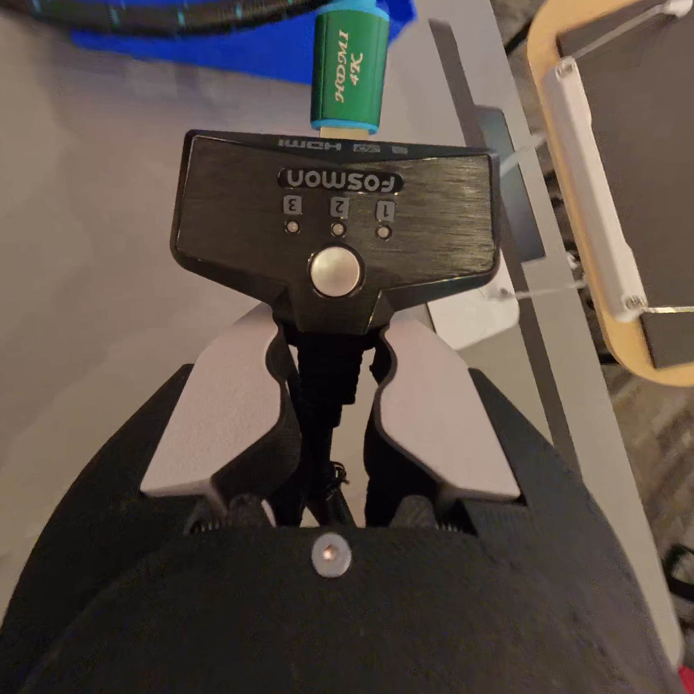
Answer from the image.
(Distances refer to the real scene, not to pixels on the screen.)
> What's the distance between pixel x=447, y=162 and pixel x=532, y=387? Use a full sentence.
The direct distance between pixel x=447, y=162 and pixel x=532, y=387 works out to 468 millimeters.
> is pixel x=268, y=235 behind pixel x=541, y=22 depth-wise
No.
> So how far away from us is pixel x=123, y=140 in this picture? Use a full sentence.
The camera sees pixel x=123, y=140 at a depth of 248 millimeters.
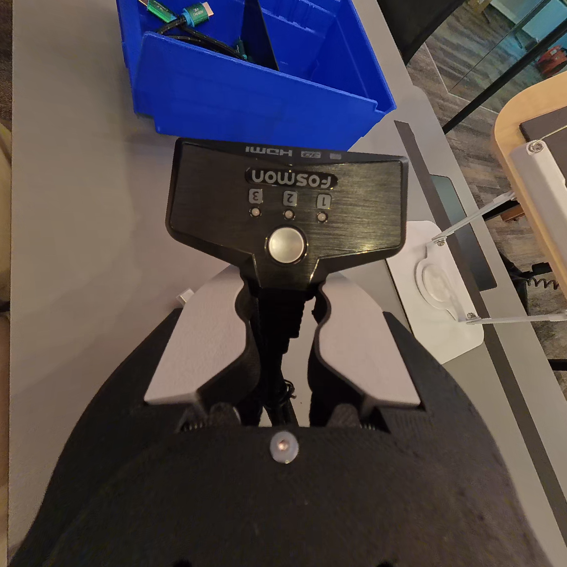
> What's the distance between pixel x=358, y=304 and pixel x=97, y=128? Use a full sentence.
The direct distance between pixel x=358, y=304 and pixel x=97, y=128 works out to 314 millimeters.
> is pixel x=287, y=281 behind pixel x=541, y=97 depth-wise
No.
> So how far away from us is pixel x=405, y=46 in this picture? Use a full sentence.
The camera sees pixel x=405, y=46 at a depth of 853 millimeters.
